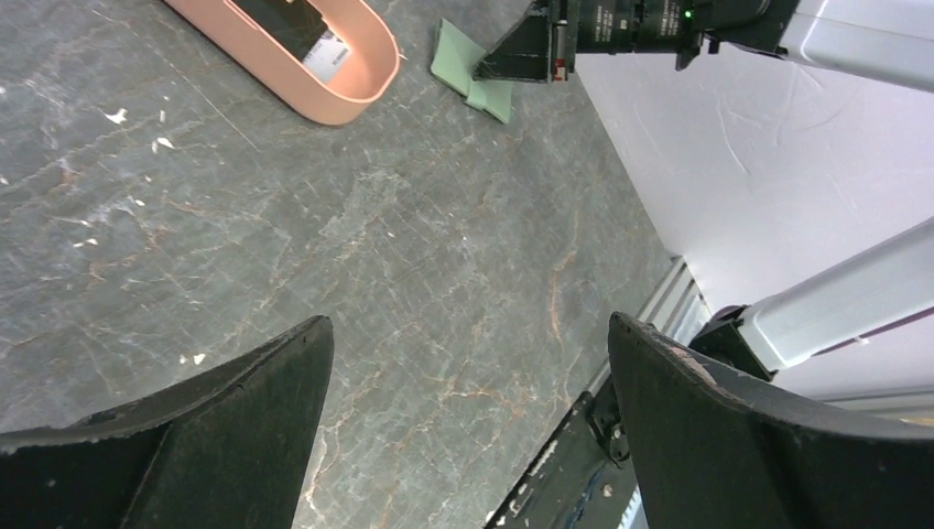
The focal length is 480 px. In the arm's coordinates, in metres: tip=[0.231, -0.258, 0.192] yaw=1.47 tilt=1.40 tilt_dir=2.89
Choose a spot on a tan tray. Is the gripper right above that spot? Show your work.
Tan tray: at (328, 104)
Going straight down, the gripper lands at: (263, 405)
Gap right in the picture: about -0.007 m (as if seen from straight overhead; perspective puts the point's pixel right of the landing spot)
Gap up in the picture: about 0.196 m
Picture right, in the arm's axes = (cos(yaw), sin(yaw)) = (cos(1.47), sin(1.47)) = (0.101, 0.995)
Picture up, in the arm's axes = (-sin(yaw), cos(yaw)) = (-0.995, 0.101)
Move = gap right * picture right + gap up * picture up = -0.007 * (0.101, 0.995) + 0.196 * (-0.995, 0.101) = (-0.196, 0.013) m
Target = tip + move = (0.231, -0.258) + (-0.196, 0.013) = (0.035, -0.245) m
Length of the move = sqrt((-0.196)^2 + 0.013^2) = 0.196 m
Lined up (within 0.02 m)? 0.196 >= 0.02, so no
